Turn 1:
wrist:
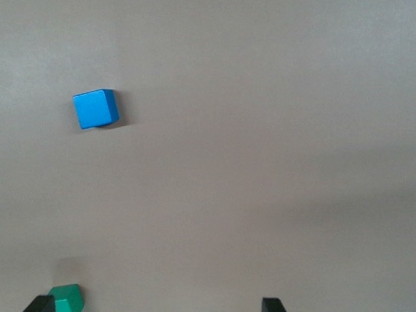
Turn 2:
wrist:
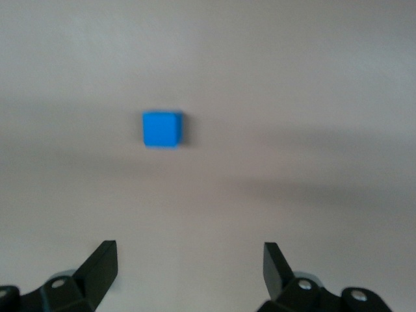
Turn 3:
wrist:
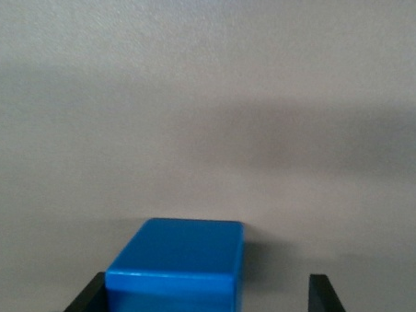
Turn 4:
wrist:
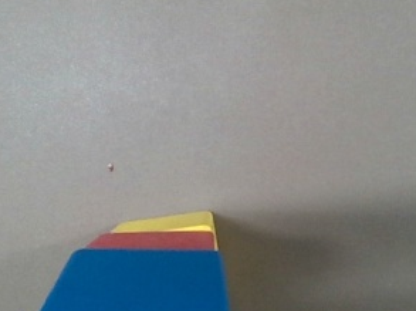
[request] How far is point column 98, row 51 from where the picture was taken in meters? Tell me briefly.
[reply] Roughly 0.281 m from the viewpoint.
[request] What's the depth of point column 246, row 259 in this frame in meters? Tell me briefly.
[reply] I'd say 0.284 m.
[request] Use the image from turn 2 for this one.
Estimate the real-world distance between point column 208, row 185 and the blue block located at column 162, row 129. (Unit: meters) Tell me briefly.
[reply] They're about 0.129 m apart.
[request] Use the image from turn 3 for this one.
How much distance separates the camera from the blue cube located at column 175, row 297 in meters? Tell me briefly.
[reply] 0.130 m or so.
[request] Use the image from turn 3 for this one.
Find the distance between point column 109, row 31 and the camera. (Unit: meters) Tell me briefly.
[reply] That's 0.157 m.
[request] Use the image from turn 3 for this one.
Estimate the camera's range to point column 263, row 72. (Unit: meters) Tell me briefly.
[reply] Approximately 0.151 m.
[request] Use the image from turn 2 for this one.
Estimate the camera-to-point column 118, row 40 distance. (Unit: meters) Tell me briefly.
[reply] Somewhere near 0.373 m.
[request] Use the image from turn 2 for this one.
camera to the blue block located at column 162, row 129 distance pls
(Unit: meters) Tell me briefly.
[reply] It's about 0.359 m away.
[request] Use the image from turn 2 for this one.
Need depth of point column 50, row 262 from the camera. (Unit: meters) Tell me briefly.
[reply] I'd estimate 0.507 m.
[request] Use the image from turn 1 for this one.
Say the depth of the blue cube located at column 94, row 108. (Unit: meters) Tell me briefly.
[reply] 0.506 m.
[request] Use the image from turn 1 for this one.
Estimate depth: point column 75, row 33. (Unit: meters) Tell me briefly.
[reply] Estimated at 0.531 m.
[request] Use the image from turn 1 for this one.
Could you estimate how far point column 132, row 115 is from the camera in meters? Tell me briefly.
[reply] Depth: 0.555 m.
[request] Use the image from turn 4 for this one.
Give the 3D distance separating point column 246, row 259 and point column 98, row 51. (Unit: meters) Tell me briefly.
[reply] That's roughly 0.131 m.
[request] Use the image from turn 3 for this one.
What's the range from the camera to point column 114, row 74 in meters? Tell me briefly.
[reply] Roughly 0.161 m from the viewpoint.
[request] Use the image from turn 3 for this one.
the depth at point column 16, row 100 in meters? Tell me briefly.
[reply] I'd estimate 0.170 m.
